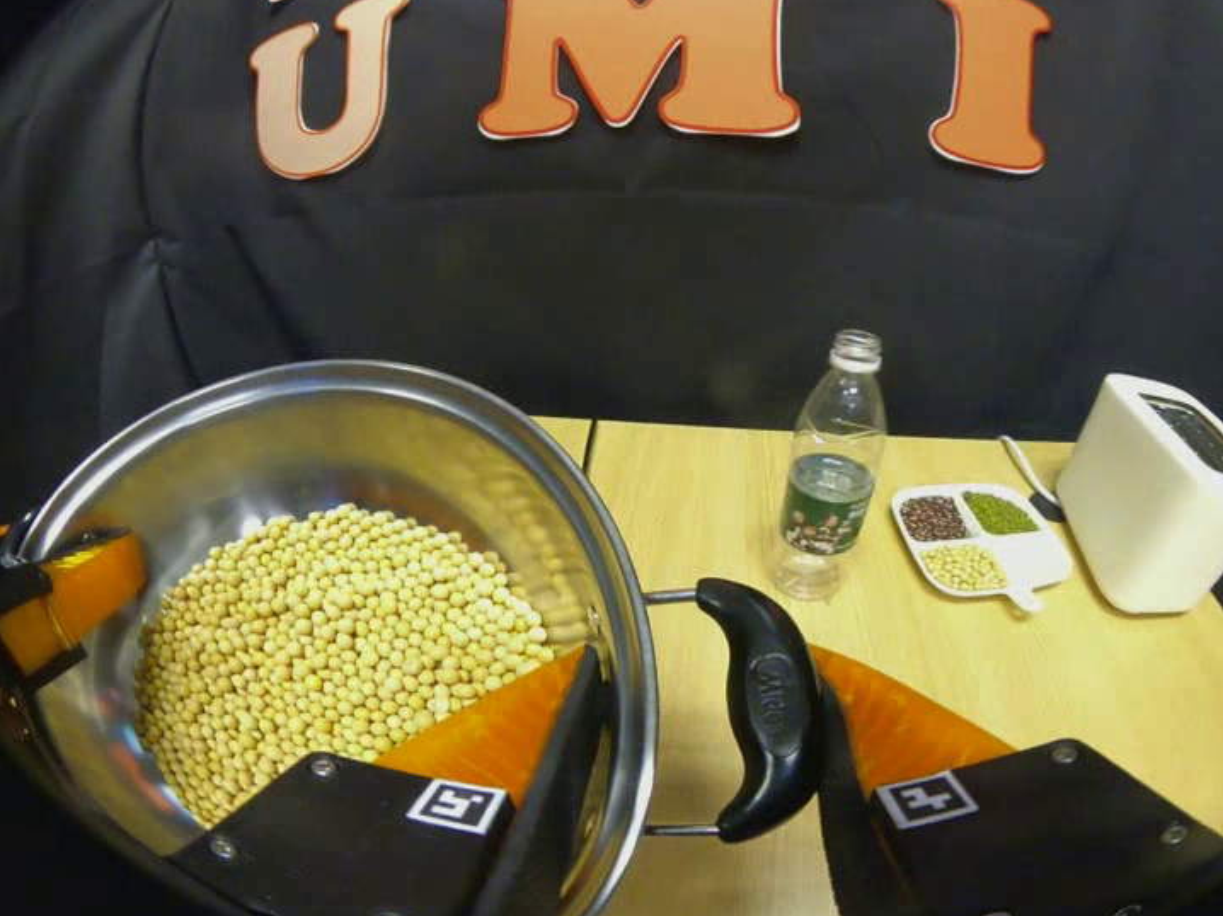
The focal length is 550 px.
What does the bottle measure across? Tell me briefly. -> That'd be about 2.3 in.
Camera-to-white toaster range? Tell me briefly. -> Looks like 14.1 in.
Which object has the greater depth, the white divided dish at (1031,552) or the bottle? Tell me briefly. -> It's the white divided dish.
